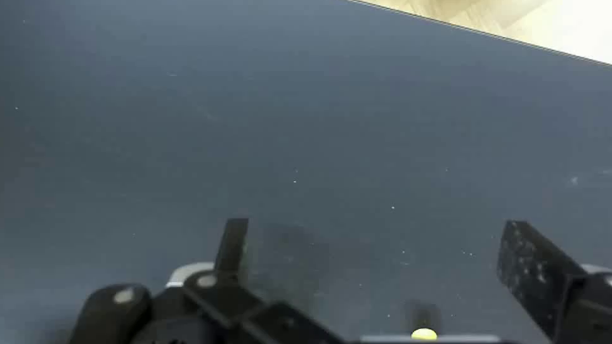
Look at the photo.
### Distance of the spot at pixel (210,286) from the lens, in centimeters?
11.1 cm

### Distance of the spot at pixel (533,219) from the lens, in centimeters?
53.2 cm

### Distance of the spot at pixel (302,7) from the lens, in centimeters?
49.7 cm

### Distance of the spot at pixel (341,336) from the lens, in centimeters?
62.8 cm

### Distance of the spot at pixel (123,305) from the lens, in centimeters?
10.1 cm

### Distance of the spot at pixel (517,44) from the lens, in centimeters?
47.6 cm

